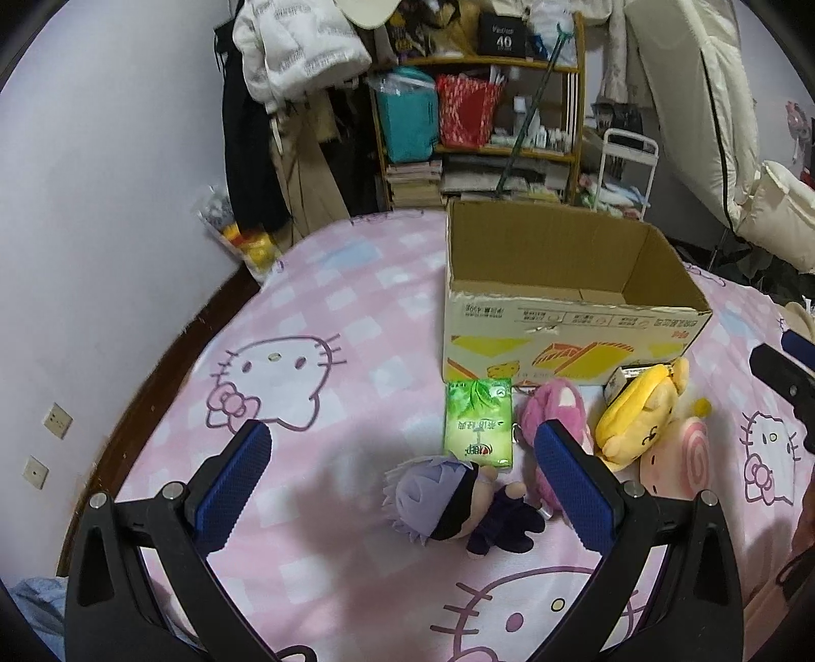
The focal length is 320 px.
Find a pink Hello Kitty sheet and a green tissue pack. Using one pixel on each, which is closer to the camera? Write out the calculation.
Pink Hello Kitty sheet: at (315, 356), depth ≈ 32.3 cm
Green tissue pack: at (478, 423), depth ≈ 22.6 cm
Compare the depths: 22.6 < 32.3
Answer: green tissue pack
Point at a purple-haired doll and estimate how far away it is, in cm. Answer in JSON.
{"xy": [453, 501], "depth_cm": 17.2}
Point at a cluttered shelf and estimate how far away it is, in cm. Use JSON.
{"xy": [484, 128], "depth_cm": 84.4}
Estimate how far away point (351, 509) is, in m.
0.212
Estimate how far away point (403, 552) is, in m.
0.187
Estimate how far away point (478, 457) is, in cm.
21.1
